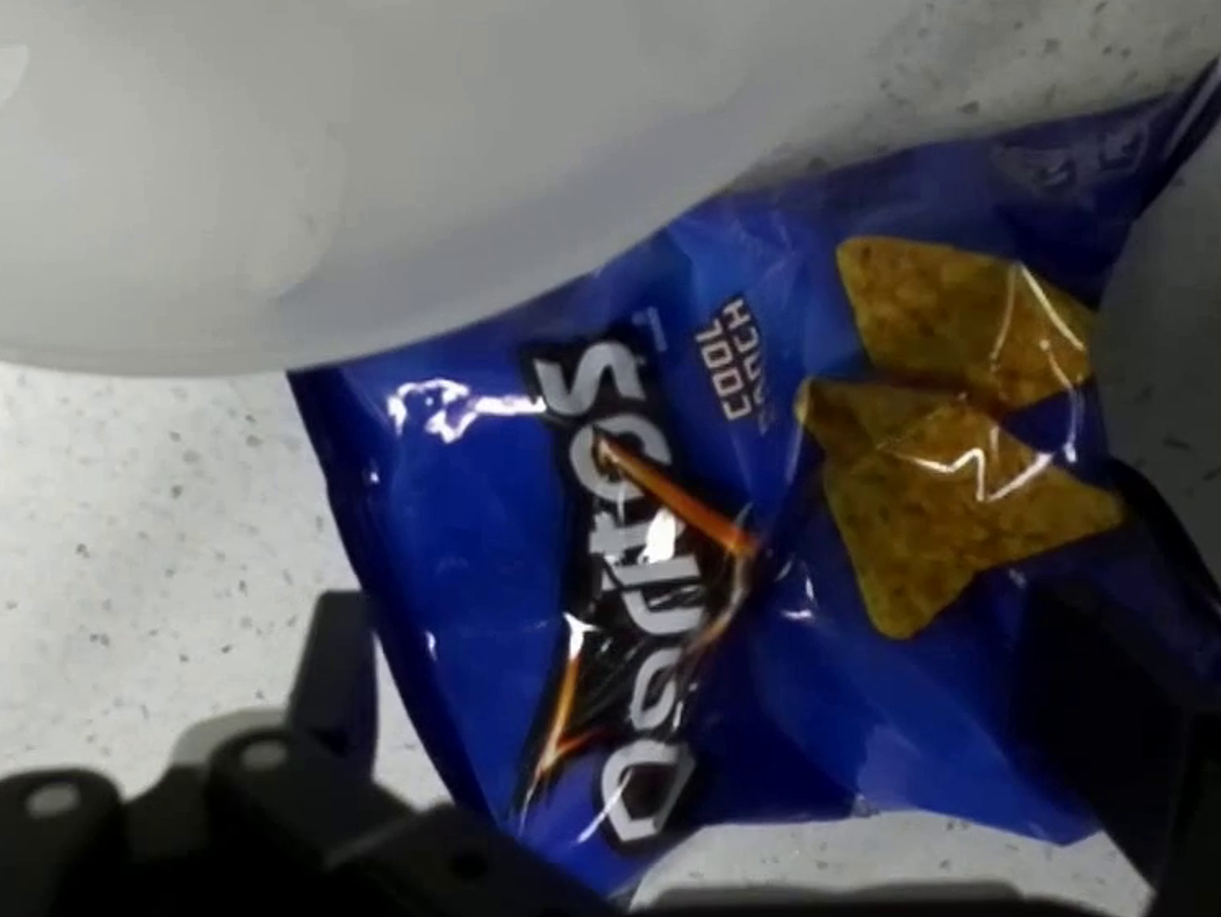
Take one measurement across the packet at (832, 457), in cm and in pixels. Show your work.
Actual size ~ 10.4 cm
Edges: (760, 189), (928, 808)
Size in pixels = sqrt((928 - 760)**2 + (808 - 189)**2) = 641 px
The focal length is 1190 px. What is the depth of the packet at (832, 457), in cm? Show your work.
Depth = focal length * actual size / size in pixels = 1190 * 10.4 / 641 = 19.3 cm
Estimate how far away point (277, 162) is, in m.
0.170
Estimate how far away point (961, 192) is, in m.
0.169
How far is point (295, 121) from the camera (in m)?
0.180
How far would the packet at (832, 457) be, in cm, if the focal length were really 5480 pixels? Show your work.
Depth = focal length * actual size / size in pixels = 5480 * 10.4 / 641 = 88.9 cm
